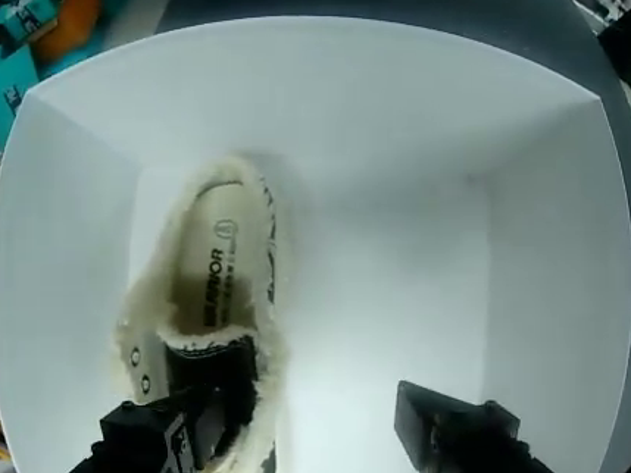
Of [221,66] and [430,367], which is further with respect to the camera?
[430,367]

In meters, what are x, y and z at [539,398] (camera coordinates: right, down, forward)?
(0.141, 0.094, 0.136)

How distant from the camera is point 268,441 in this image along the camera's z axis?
12.1 centimetres

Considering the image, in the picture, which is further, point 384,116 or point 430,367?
point 430,367

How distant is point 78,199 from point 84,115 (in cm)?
5.5

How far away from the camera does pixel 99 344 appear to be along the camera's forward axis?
0.176 meters

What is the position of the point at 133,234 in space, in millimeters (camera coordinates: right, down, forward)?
(-147, -6, 221)

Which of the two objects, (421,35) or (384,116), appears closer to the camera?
(421,35)

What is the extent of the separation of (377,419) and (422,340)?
0.071 metres

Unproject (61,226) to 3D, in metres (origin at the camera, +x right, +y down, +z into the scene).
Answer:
(-0.154, -0.012, 0.143)

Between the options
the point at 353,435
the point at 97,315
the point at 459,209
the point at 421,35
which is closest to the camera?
the point at 421,35

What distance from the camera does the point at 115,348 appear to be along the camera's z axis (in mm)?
116

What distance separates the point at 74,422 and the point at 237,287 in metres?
0.153

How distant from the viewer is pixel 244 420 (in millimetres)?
124

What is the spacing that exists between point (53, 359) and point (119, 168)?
5.72 inches

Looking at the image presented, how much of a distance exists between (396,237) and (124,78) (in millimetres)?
202

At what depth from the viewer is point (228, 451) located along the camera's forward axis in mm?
126

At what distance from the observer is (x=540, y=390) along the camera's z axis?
13.7 cm

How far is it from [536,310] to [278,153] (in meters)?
0.207

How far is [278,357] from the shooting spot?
0.401 ft

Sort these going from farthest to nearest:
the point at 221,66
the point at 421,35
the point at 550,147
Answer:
the point at 550,147 > the point at 221,66 > the point at 421,35

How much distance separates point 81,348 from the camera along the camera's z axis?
0.508 feet

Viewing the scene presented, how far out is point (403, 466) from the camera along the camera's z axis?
7.74 inches
